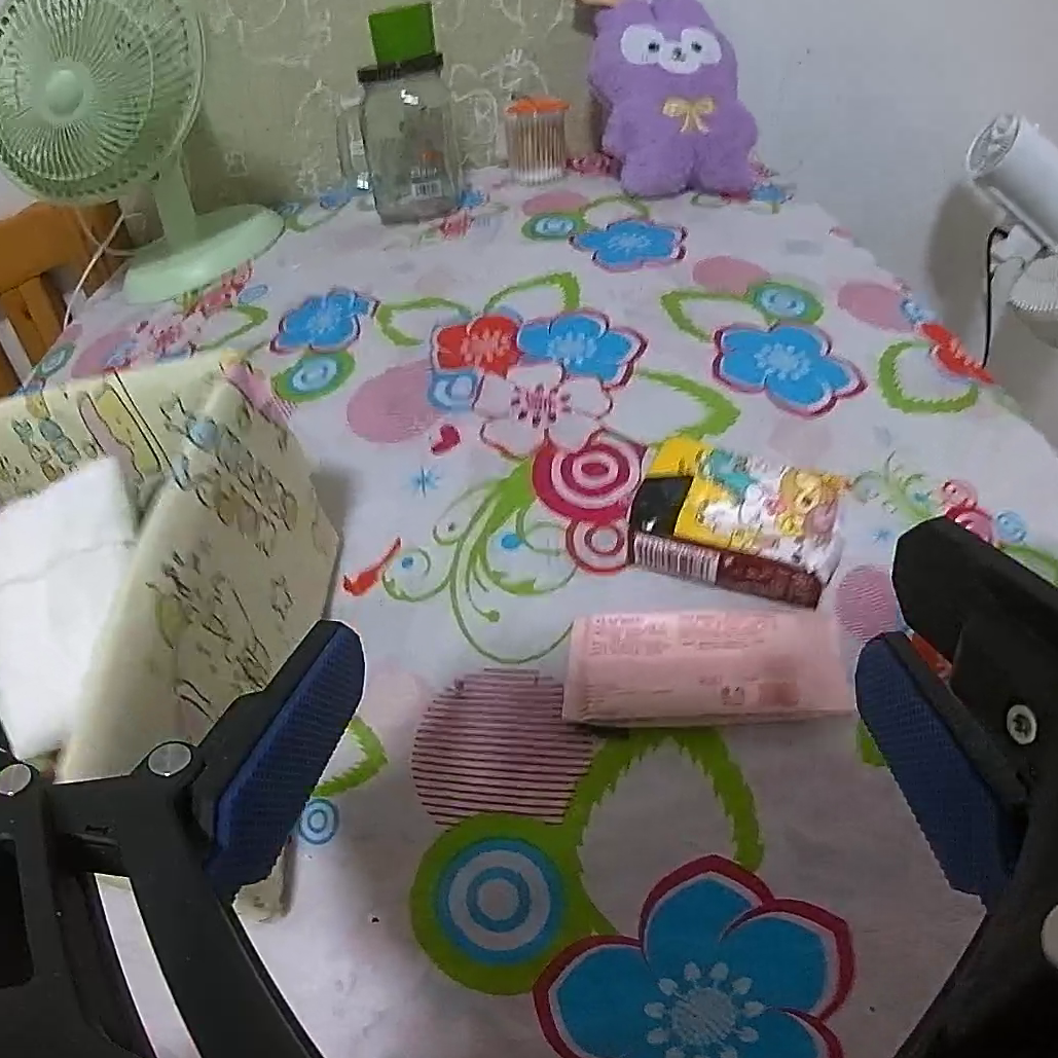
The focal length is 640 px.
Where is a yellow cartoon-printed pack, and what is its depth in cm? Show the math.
Position in the image: (744, 525)
Endpoints: (634, 497), (836, 546)
Size in pixels = √((836 - 634)² + (546 - 497)²) = 208 px
Physical size ≈ 7.4 cm
Distance from the camera = focal length · physical size / size in pixels = 640 · 7.4 / 208 = 22.8 cm
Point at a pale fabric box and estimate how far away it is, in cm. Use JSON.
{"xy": [210, 515], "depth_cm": 14.3}
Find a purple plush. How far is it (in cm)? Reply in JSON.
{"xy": [672, 94], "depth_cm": 46.9}
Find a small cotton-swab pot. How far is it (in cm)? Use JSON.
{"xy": [536, 145], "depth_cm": 52.5}
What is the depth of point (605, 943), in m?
0.134
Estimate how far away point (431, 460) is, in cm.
27.8
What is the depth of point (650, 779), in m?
0.172
